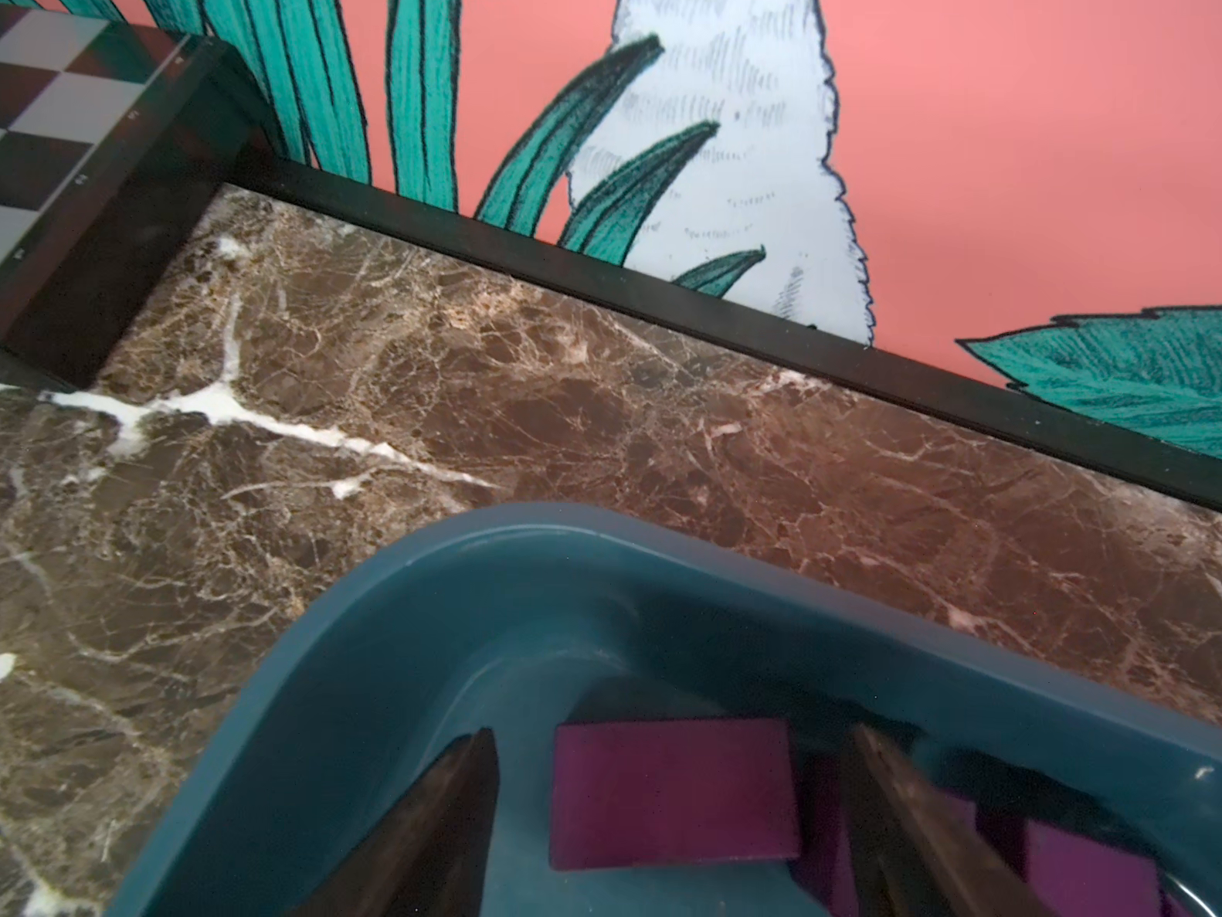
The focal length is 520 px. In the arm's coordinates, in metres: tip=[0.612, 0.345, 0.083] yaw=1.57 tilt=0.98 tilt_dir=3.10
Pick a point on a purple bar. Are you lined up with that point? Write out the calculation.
Purple bar: pixel (670, 793)
Where the gripper would land, going straight down: (653, 767)
Offset right in the image ≈ 0.004 m
Offset up in the image ≈ -0.006 m
Image right, in the arm's axes = (cos(yaw), sin(yaw)) = (cos(1.57), sin(1.57)) = (0.001, 1.000)
Image up, in the arm's axes = (-sin(yaw), cos(yaw)) = (-1.000, 0.001)
Move = offset right · image right + offset up · image up = 0.004 · (0.001, 1.000) + (-0.006) · (-1.000, 0.001) = (0.006, 0.004) m
Goal = tip + move = (0.612, 0.345) + (0.006, 0.004) = (0.618, 0.349) m
Length of the move = √(0.006² + 0.004²) = 0.007 m
Lined up (within 0.02 m)? 0.007 < 0.02, so yes
